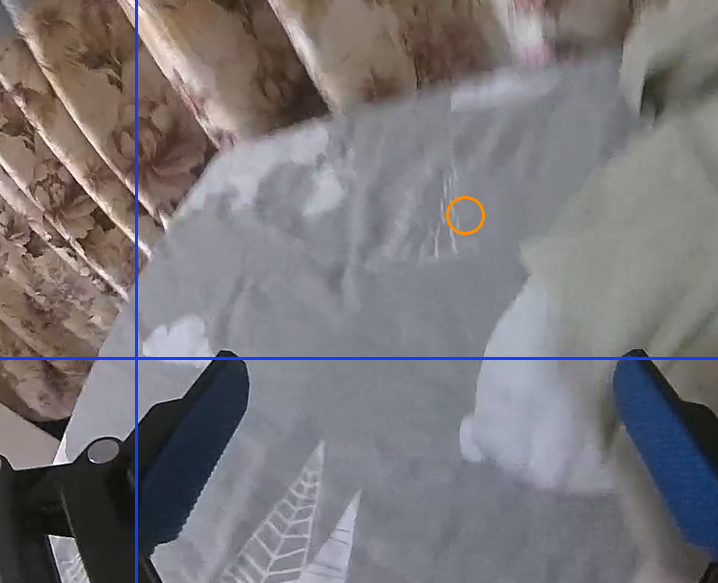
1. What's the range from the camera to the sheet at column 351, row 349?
around 21.6 cm
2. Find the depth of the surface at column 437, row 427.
around 17.3 cm
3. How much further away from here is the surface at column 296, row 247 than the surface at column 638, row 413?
around 19.1 cm
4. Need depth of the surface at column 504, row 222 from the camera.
around 21.6 cm
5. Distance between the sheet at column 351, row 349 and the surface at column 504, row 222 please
around 9.5 cm
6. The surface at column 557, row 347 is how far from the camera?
around 16.7 cm
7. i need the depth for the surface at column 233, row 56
around 38.4 cm
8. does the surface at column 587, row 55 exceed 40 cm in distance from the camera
no
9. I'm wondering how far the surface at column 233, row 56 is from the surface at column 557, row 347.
around 37.8 cm
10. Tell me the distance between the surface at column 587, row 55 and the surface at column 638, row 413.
around 27.6 cm
